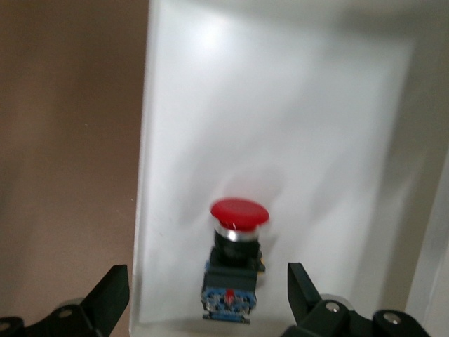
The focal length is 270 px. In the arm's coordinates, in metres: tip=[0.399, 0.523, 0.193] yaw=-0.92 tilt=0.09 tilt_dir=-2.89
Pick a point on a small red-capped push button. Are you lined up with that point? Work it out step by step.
Small red-capped push button: pixel (237, 214)
Spot straight below the gripper: (218, 206)
Gap right in the picture ≈ 0.020 m
Gap up in the picture ≈ -0.005 m
Picture right, in the arm's axes = (cos(yaw), sin(yaw)) = (cos(-0.92), sin(-0.92)) = (0.606, -0.796)
Picture up, in the arm's axes = (-sin(yaw), cos(yaw)) = (0.796, 0.606)
Move = gap right × picture right + gap up × picture up = 0.020 × (0.606, -0.796) + (-0.005) × (0.796, 0.606) = (0.008, -0.019) m
Goal = tip + move = (0.399, 0.523) + (0.008, -0.019) = (0.407, 0.504) m
Distance to move = √(0.008² + (-0.019)²) = 0.021 m
Lined up (within 0.02 m)? 0.021 ≥ 0.02, so no
